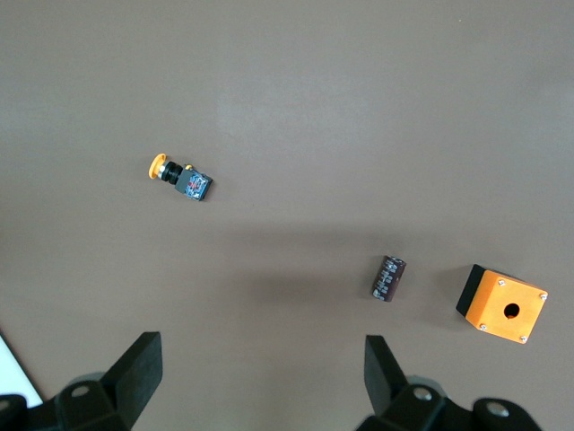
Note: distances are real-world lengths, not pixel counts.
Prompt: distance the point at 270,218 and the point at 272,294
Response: The distance is about 0.115 m.

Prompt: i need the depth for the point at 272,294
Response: Estimated at 0.525 m.

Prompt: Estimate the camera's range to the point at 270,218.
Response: 0.508 m, roughly.

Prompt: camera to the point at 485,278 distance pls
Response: 0.476 m or so.

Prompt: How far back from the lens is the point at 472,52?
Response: Looks like 0.468 m.

